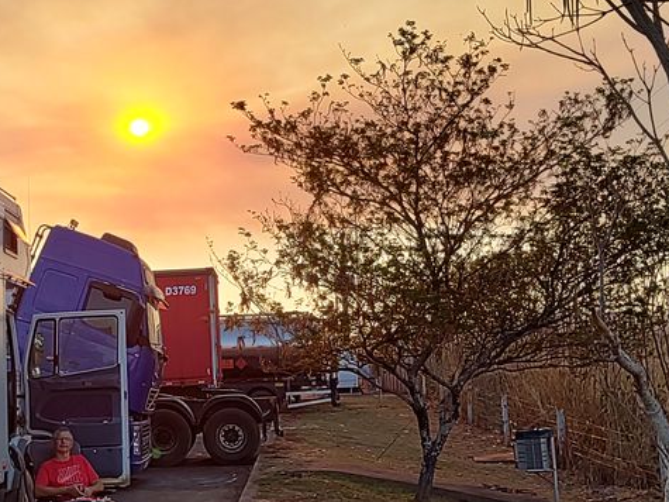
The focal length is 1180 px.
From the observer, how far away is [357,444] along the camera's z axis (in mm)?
21862

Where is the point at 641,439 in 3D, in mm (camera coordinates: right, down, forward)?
(3656, 2283, 14934)

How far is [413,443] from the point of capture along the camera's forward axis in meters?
23.9

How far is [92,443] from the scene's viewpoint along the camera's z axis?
1452cm

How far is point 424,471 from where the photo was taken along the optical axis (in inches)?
534

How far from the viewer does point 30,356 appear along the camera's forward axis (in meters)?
13.9

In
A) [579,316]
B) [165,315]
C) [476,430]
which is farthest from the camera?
[476,430]

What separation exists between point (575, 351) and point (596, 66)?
8123 mm

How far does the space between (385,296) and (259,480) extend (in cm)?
376

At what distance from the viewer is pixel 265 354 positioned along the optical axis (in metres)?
29.1

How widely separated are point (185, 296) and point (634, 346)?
1213cm

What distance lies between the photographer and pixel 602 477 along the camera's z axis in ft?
54.6

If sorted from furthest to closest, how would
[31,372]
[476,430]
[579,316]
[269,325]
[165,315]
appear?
[476,430]
[165,315]
[269,325]
[31,372]
[579,316]

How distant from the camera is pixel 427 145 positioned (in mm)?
12251

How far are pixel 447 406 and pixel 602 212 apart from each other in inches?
128

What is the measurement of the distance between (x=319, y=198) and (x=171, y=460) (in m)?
7.71

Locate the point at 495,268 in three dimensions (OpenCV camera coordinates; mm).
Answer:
(1555, 181, 12043)

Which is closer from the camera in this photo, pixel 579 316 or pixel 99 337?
pixel 579 316

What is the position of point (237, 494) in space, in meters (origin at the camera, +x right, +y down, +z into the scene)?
(-1.22, 3.08, 14.88)

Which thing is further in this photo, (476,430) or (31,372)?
(476,430)

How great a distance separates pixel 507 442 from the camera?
23432mm

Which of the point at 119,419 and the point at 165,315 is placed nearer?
the point at 119,419

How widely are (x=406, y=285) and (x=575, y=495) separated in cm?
532
